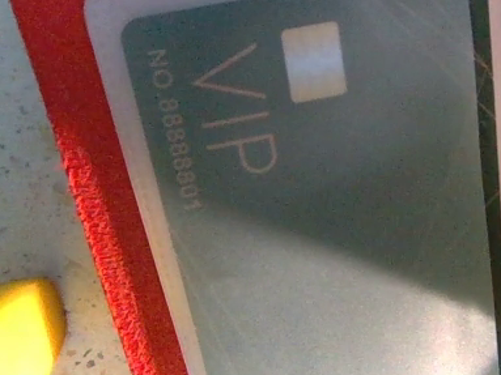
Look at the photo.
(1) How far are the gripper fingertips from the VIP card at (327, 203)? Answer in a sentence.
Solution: The fingertips are 2.5 cm from the VIP card at (327, 203).
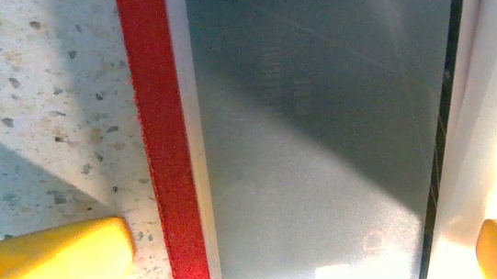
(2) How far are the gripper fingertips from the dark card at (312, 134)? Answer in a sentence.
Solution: The fingertips are 3.0 cm from the dark card at (312, 134).
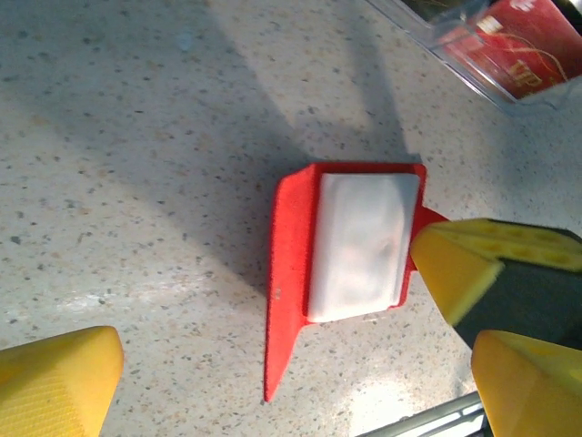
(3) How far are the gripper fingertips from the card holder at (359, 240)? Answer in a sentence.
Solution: The fingertips are 14.1 cm from the card holder at (359, 240).
